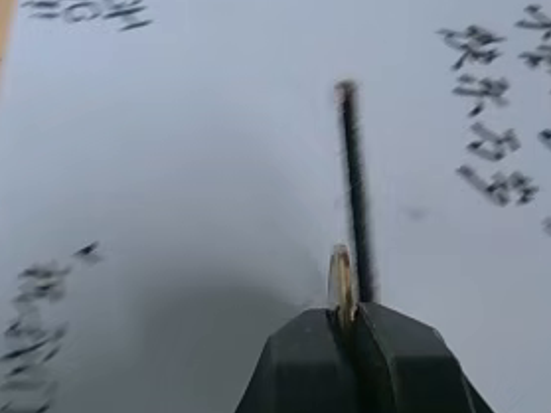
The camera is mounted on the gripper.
the gold coin at (338,273) depth	11.0 cm
the spot at (364,52) range from camera	14.4 cm
the spot at (526,182) distance from lens	13.5 cm
viewer distance to the spot at (344,378)	7.6 cm
sensor-to-spot at (151,89) distance	13.3 cm
the spot at (346,192) camera distance	12.4 cm
the spot at (50,12) depth from viewpoint	14.1 cm
the spot at (360,99) camera depth	13.8 cm
